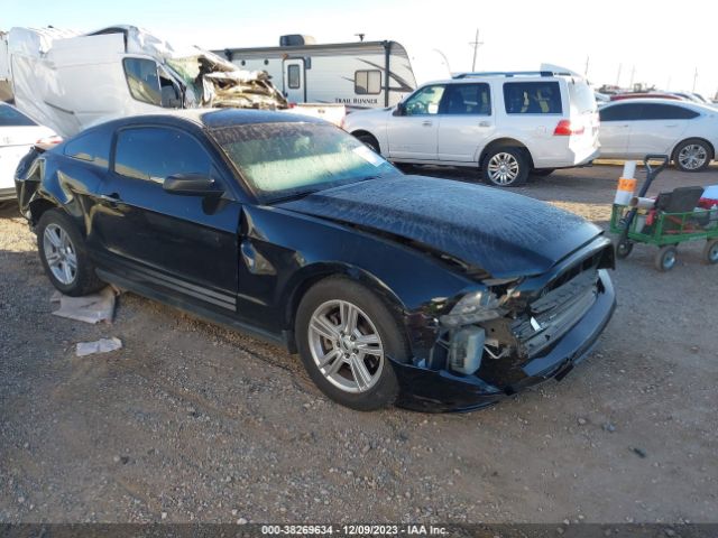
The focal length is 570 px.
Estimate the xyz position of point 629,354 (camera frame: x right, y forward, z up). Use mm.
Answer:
(1772, 3736, -561)

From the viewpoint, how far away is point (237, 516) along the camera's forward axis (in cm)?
241

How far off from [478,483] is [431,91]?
28.9 feet

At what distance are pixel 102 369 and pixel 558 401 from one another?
276cm

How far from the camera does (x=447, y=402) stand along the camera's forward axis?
9.08 feet

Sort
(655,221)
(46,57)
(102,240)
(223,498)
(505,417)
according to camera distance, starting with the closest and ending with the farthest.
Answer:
(223,498)
(505,417)
(102,240)
(655,221)
(46,57)

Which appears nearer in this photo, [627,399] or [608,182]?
[627,399]

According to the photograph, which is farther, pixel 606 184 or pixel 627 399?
pixel 606 184

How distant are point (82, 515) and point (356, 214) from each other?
76.3 inches

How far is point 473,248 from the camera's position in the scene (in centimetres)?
287

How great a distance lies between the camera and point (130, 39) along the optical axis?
37.5 ft

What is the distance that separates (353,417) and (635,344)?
209 cm

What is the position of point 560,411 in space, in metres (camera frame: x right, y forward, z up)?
(1.10, 3.11, -0.78)

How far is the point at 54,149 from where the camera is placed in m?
4.77

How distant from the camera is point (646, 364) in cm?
361

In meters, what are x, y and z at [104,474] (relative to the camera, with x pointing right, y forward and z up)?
(-1.19, 2.66, -0.96)

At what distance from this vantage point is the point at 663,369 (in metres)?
3.56

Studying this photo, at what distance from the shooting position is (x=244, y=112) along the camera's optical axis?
13.7 feet

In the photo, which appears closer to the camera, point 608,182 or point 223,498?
point 223,498

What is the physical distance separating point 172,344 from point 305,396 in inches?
47.1

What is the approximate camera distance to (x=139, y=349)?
12.7 ft

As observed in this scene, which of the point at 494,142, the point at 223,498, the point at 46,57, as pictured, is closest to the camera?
the point at 223,498

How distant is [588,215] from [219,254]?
5.84 m
